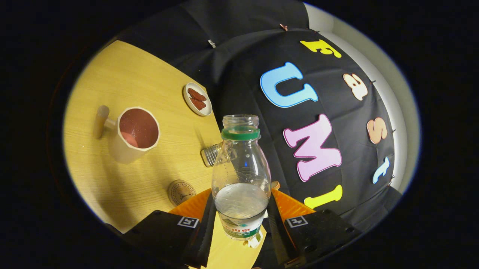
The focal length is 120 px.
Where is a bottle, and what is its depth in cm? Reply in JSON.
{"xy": [241, 176], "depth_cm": 9.8}
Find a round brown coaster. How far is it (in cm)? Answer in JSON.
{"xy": [182, 189], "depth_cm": 29.7}
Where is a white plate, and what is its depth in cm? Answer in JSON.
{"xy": [205, 111], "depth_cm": 62.9}
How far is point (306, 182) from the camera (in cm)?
59.4
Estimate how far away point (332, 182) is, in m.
0.55
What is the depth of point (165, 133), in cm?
35.0
